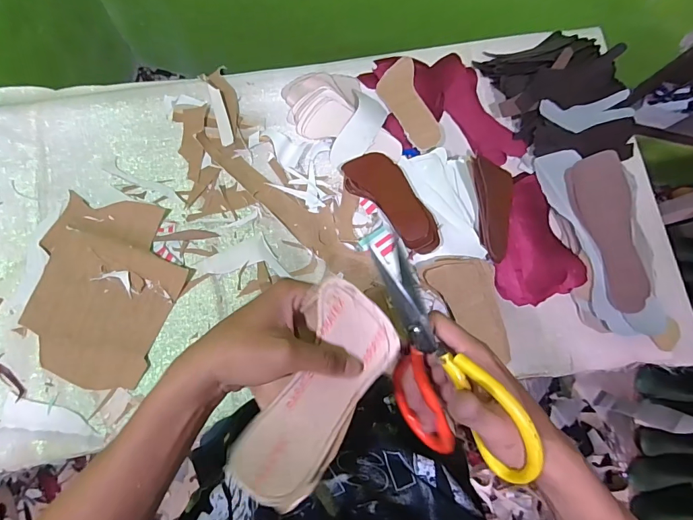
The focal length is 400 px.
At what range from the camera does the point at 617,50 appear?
0.701 metres

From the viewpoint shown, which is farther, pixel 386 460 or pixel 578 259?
pixel 578 259

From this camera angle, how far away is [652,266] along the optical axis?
718mm

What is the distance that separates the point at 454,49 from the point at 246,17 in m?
0.706

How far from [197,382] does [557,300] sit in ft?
2.043

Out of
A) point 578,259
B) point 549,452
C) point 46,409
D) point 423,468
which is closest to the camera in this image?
point 549,452

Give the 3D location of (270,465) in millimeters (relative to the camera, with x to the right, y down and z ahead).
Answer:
(-49, 129, 249)

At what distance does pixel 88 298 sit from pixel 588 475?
66.9cm

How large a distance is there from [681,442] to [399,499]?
1163mm

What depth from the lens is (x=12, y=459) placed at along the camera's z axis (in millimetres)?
559

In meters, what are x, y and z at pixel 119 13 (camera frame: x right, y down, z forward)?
(-0.747, -0.811, 1.239)

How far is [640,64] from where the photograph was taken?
1080 millimetres

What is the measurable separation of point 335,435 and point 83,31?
140.0 cm

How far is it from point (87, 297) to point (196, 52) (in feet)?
3.544

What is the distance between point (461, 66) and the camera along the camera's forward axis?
2.515 feet

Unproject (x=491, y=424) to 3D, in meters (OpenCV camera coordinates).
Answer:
(0.096, 0.111, 0.282)

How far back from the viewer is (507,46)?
805mm

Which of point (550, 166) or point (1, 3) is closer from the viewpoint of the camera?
point (550, 166)

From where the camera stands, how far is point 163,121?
26.72 inches

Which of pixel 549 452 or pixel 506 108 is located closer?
pixel 549 452

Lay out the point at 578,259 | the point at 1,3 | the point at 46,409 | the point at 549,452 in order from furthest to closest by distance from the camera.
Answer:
the point at 1,3 → the point at 578,259 → the point at 46,409 → the point at 549,452

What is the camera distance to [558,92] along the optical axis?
0.702 m

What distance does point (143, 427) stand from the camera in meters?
0.268
